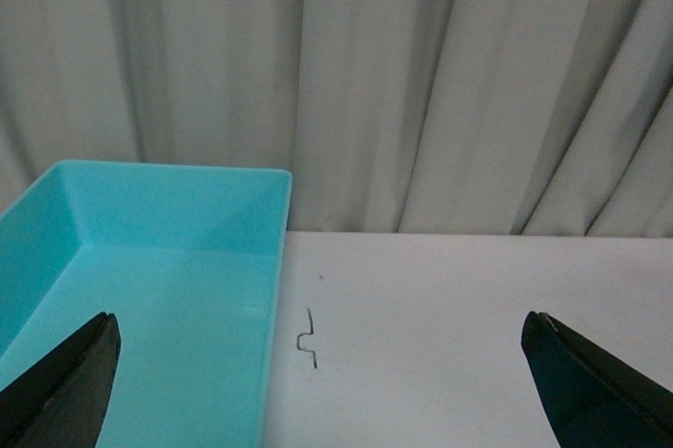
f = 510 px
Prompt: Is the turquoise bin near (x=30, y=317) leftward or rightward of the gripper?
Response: left

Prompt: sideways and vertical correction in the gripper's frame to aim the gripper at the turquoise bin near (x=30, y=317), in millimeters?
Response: 227 left; 247 down

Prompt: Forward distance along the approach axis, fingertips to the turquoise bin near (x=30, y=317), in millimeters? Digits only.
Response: 274

